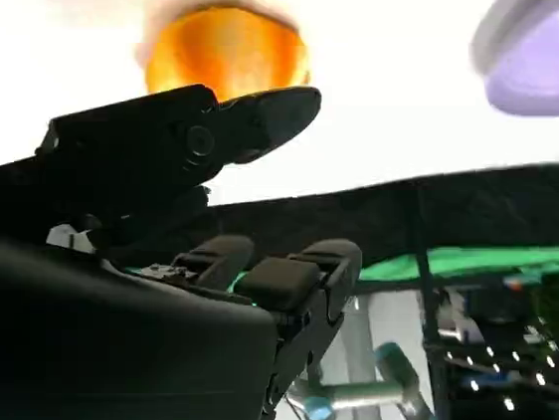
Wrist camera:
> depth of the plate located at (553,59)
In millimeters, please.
~281 millimeters
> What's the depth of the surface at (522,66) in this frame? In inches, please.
~11.1 inches
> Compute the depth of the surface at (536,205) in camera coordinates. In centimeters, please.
~85.5 centimeters
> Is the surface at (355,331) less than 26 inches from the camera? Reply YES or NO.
NO
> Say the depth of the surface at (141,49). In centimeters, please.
~24.1 centimeters
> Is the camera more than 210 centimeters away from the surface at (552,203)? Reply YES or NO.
NO
